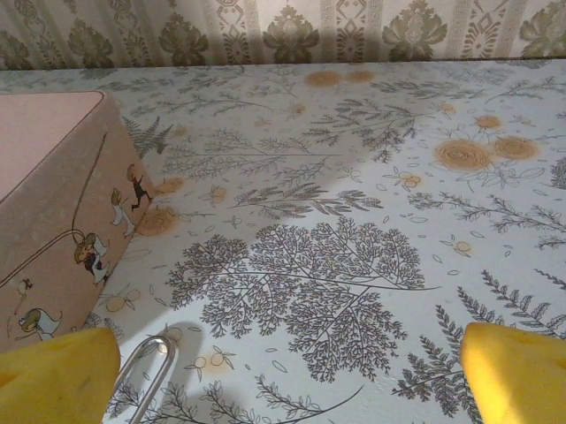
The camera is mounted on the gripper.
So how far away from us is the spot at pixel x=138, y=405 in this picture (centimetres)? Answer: ~16.9 cm.
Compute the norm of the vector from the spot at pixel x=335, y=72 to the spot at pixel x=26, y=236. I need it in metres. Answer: ~0.337 m.
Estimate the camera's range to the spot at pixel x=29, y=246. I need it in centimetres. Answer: ~16.4 cm.
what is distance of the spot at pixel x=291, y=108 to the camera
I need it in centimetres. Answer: ~34.7 cm.
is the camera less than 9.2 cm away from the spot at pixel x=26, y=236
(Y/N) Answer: N.
